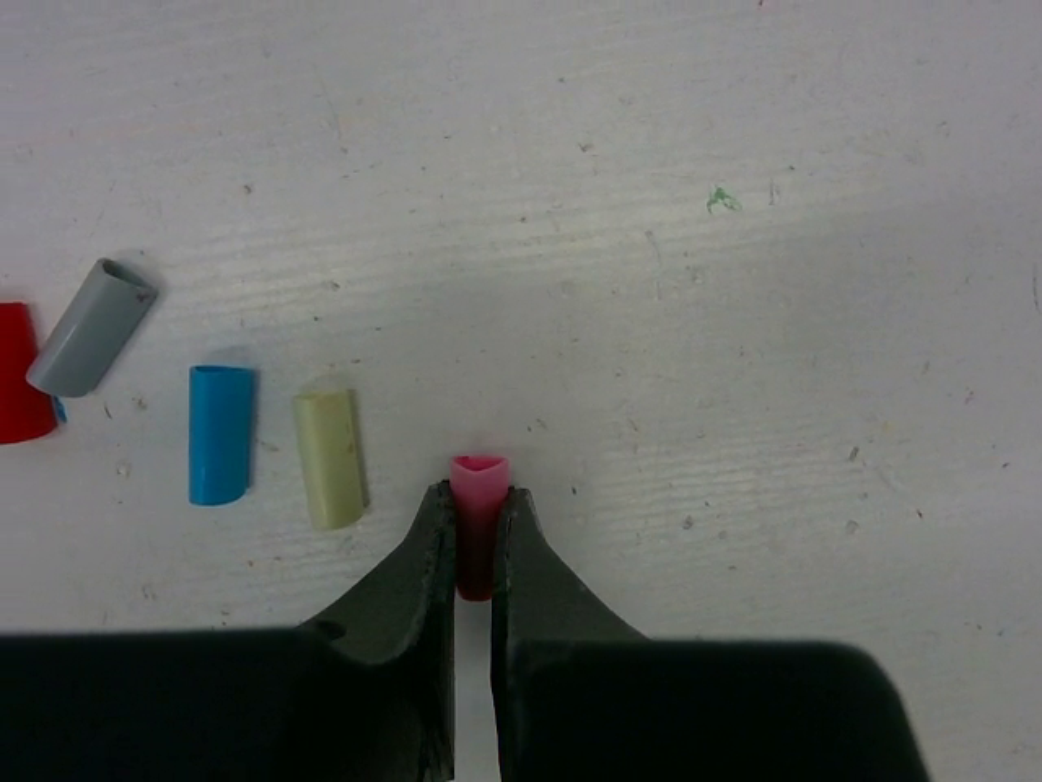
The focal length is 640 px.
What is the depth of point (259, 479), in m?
0.148
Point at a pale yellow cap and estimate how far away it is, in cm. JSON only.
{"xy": [323, 414], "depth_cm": 14.1}
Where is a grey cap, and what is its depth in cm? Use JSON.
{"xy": [114, 297], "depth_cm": 13.3}
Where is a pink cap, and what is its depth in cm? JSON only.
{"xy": [479, 479], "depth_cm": 13.4}
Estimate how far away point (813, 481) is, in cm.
15.5
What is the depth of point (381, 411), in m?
0.147
